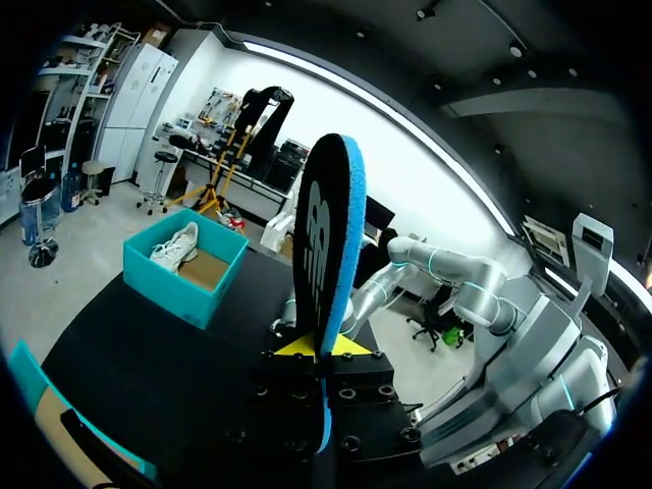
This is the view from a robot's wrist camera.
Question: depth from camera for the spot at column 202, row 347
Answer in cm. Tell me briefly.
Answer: Looks like 44 cm.

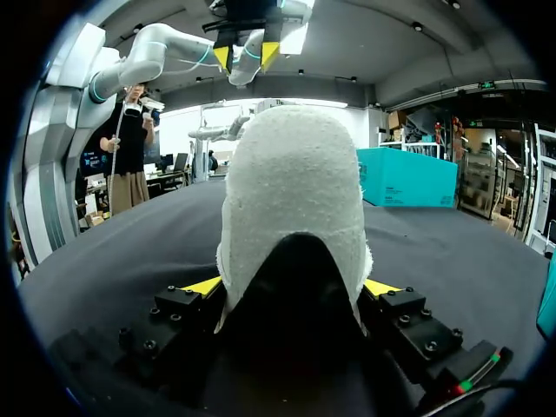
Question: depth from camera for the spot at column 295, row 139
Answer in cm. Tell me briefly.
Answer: Looks like 7 cm.

